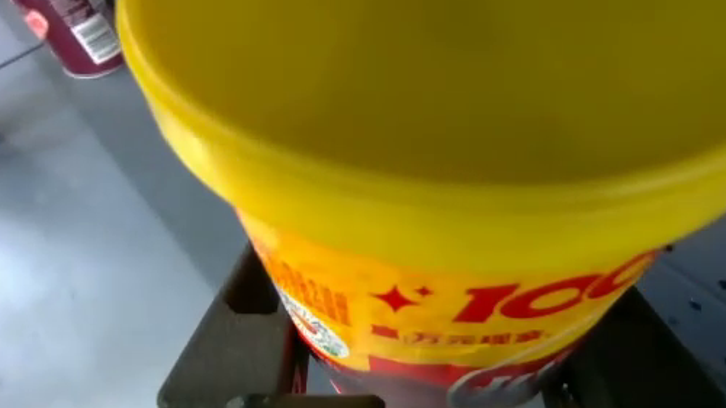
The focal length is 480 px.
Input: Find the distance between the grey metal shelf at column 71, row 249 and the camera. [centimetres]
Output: 29.9cm.
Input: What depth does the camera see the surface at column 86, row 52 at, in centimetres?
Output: 35.9cm.
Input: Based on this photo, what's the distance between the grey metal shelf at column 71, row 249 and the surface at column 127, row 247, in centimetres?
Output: 3.6cm.
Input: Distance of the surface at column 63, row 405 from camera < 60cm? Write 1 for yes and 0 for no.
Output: 1
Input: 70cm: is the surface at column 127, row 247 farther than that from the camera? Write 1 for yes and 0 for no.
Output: 0
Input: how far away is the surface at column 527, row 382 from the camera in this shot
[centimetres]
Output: 7.6cm.
